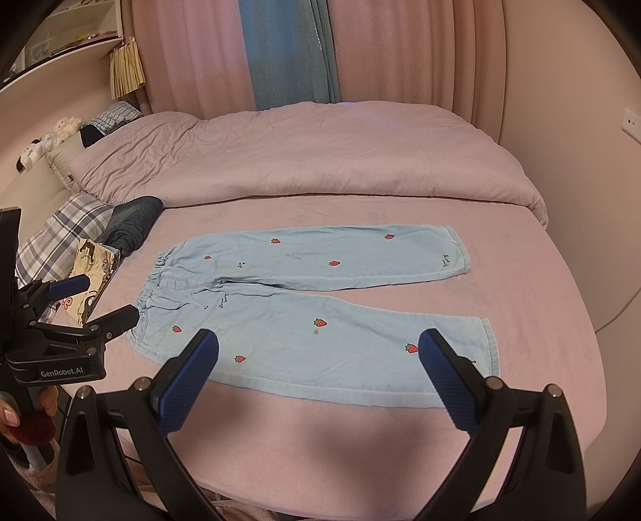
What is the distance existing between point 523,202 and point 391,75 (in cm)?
99.6

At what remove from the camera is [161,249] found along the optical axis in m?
0.567

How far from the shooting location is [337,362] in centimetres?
34.1

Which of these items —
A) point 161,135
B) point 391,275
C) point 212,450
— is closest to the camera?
point 212,450

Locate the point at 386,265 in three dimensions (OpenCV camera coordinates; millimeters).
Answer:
(118, -2, 458)

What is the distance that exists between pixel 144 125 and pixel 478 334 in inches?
63.26

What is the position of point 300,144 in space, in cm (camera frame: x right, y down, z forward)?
(-8.2, -41.3, 75.2)

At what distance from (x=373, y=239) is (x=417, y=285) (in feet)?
0.481

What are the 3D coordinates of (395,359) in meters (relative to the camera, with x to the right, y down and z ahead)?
(0.105, 0.140, 0.333)

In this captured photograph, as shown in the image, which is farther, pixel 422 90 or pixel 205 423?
pixel 422 90

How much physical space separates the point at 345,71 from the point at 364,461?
5.069ft

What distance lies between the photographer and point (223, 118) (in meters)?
1.093

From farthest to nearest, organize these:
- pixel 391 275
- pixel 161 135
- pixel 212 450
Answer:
pixel 161 135
pixel 391 275
pixel 212 450

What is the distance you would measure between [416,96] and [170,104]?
158.9 cm

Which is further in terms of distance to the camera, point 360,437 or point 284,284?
point 284,284

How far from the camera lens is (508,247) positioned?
44.7cm

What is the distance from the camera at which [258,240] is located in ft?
1.788

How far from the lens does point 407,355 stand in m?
0.334

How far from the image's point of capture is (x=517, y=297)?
36.3cm

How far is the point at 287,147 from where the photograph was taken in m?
0.750

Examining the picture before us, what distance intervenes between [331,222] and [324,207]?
0.210 ft

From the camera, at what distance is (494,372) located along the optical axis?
0.282 metres

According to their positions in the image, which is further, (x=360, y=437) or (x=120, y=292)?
(x=120, y=292)
